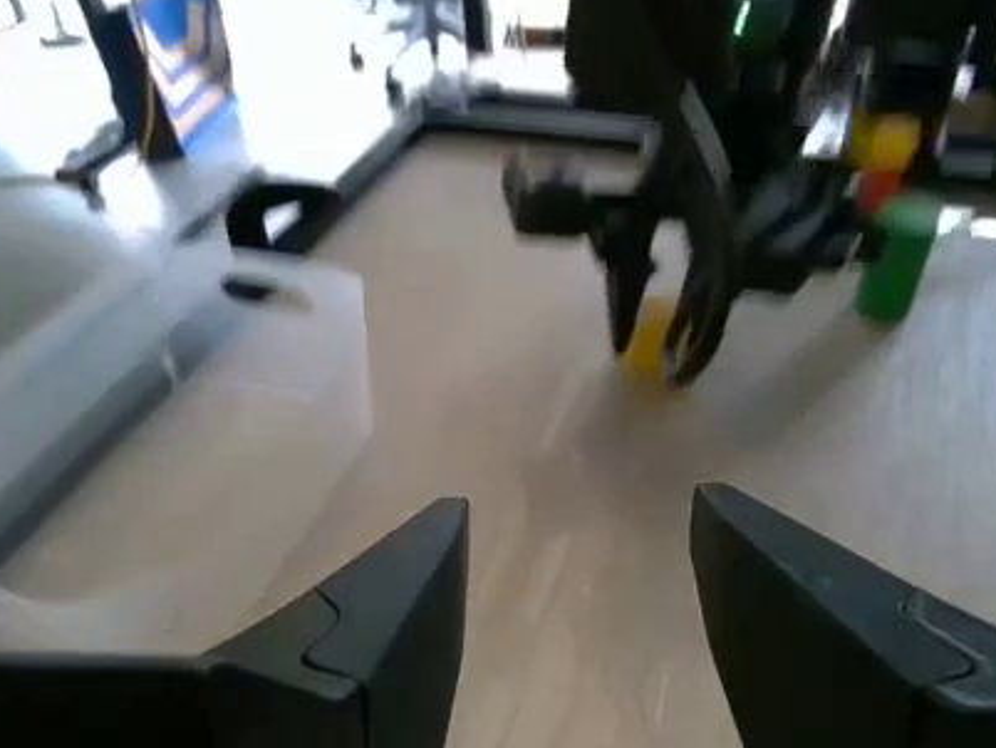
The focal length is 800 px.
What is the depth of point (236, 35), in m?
3.185
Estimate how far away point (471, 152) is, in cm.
64.6
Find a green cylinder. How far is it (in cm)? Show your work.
Pixel: (908, 219)
Edges: (882, 320), (913, 195)
Size in the image = sqrt((913 - 882)**2 + (320 - 195)**2) = 129 px
Real size ~ 6.9 cm
Distance from the camera = focal length * real size / size in the image = 800 * 6.9 / 129 = 42.8 cm
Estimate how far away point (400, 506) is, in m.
0.378
